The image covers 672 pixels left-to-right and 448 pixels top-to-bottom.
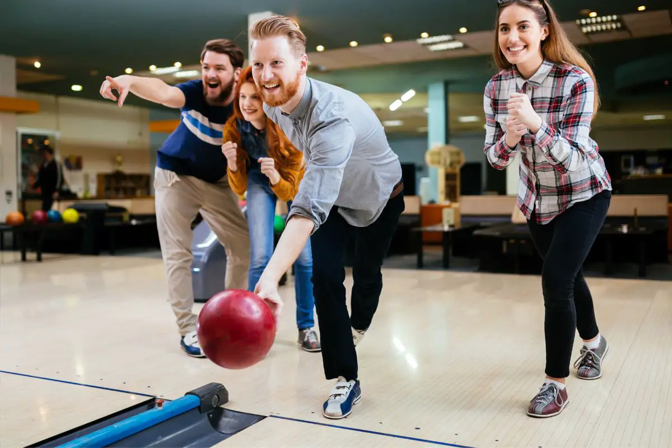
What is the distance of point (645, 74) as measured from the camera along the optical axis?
11.5 meters

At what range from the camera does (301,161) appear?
9.70ft

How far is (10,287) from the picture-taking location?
5.43m

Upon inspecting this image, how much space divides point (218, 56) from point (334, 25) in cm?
625

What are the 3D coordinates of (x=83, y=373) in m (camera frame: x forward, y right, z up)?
(2.72, -1.06, -0.63)

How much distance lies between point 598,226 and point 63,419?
6.25 feet

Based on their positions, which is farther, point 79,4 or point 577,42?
point 577,42

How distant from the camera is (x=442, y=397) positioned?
93.3 inches

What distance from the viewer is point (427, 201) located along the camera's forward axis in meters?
12.2

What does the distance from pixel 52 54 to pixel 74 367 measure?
9.05 metres

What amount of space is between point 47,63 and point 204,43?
3277 mm

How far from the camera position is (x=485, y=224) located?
836cm

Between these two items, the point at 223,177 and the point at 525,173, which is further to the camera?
the point at 223,177

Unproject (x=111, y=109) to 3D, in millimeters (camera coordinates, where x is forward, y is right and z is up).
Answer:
(16156, -5624, 2864)

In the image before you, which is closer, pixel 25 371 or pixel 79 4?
pixel 25 371

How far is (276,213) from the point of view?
19.4 feet

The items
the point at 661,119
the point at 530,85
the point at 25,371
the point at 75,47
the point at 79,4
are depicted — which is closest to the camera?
the point at 530,85

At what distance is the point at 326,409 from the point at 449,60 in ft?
32.7

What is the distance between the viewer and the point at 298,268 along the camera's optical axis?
3.14 m

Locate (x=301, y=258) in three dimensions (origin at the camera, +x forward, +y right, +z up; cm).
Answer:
(309, -17, -16)

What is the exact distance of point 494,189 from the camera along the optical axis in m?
20.4

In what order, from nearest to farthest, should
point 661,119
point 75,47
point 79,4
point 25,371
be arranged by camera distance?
point 25,371
point 79,4
point 75,47
point 661,119

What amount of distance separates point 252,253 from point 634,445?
1790 millimetres
